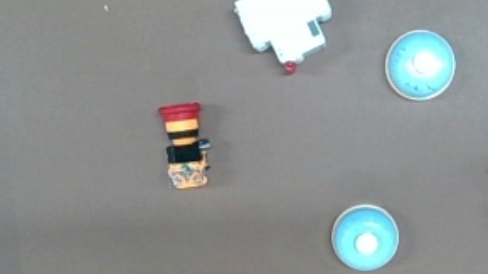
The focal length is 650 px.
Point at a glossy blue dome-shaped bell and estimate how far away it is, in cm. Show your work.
Location: (418, 57)
Edges: (386, 65), (455, 65)
Span in the image = 455 − 386 = 69 px
Actual span ≈ 6.2 cm
Depth = focal length × actual span / span in the image = 650 × 6.2 / 69 = 58.4 cm
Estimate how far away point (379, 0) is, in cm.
60.4
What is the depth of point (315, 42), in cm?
57.4
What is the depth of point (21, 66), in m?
0.61
